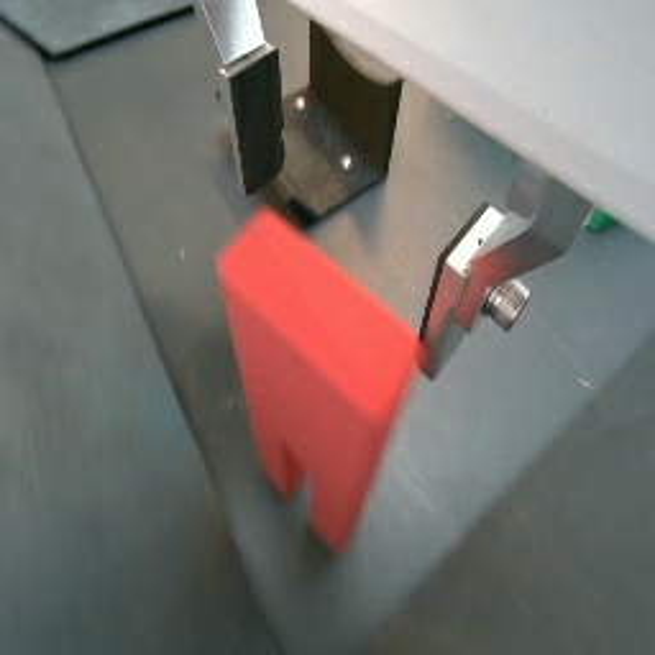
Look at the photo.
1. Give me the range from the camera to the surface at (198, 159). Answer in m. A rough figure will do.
0.36
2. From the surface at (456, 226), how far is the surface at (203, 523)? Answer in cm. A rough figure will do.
26
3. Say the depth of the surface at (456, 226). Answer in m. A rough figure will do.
0.34
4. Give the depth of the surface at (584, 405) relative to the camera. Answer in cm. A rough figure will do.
27
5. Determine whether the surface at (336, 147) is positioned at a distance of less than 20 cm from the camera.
nope
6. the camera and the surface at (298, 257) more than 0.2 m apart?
nope
